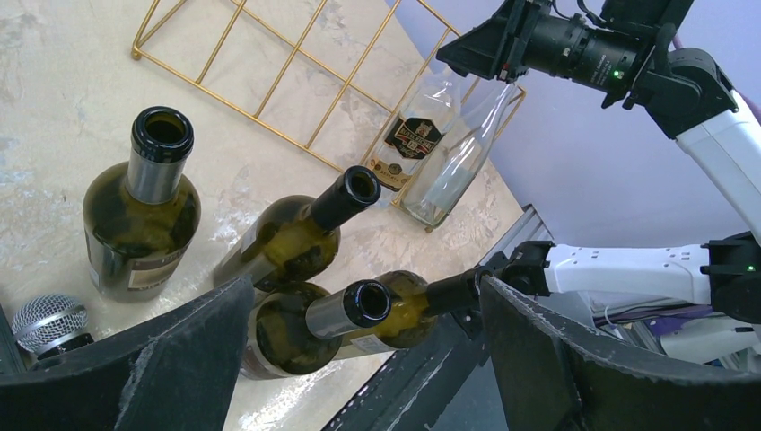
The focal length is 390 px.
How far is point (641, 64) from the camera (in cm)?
37.8
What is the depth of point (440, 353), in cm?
59.9
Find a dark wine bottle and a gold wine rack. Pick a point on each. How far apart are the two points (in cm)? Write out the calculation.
Dark wine bottle: pixel (284, 251), depth ≈ 31.3 cm
Gold wine rack: pixel (146, 31), depth ≈ 52.5 cm
Gap in the image plane ≈ 37.7 cm
Depth gap = 52.5 − 31.3 = 21.2 cm
Distance = √(gap in the image plane² + depth gap²) = √(37.7² + 21.2²) = 43.3 cm
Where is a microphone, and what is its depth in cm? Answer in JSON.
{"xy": [48, 323], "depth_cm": 32.6}
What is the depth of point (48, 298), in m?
0.34
